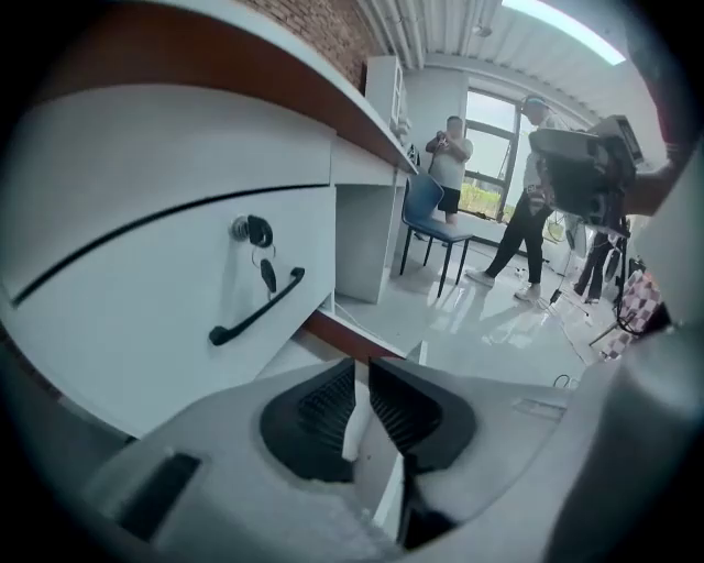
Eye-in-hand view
Query: The blue chair at (424, 214) is how far from the camera? Reply in plain English.
Result: The distance between the lens and the blue chair at (424, 214) is 45.1 inches.
Query: Range to the point at (257, 196)? Reply in plain English.
Result: The z-distance from the camera to the point at (257, 196) is 4.4 inches.
Query: How far is the desk at (358, 258) from me, looking through this camera? Reply in plain English.
Result: The distance from the camera to the desk at (358, 258) is 34.0 inches.
Query: Checking: how far is the point at (216, 277) from my camera right now? Reply in plain English.
Result: The point at (216, 277) has a depth from the camera of 3.9 inches.
